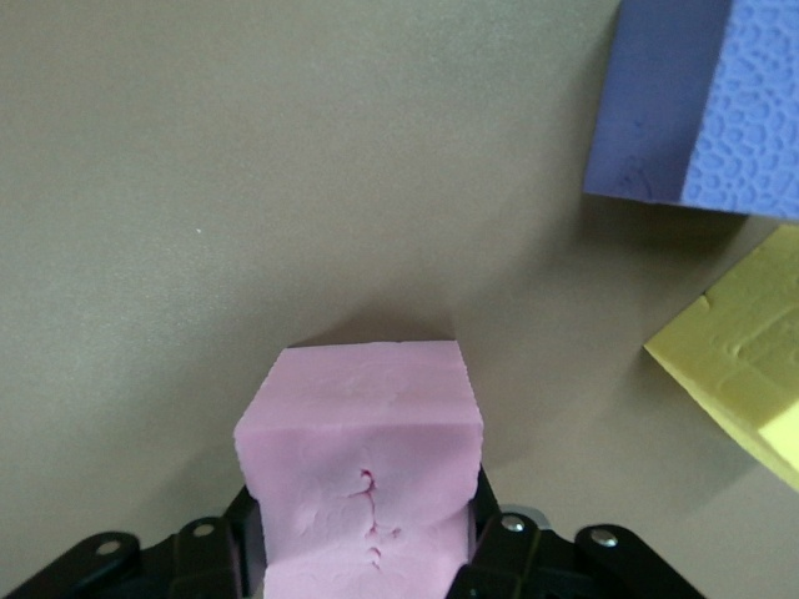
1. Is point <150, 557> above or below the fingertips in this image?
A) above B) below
B
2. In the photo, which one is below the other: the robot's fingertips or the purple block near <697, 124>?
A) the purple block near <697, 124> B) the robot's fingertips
B
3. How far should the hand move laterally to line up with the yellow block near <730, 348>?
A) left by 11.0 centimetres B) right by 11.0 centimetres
B
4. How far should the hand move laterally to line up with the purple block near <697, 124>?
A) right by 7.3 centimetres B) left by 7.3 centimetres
A
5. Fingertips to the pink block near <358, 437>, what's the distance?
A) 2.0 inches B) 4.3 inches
A
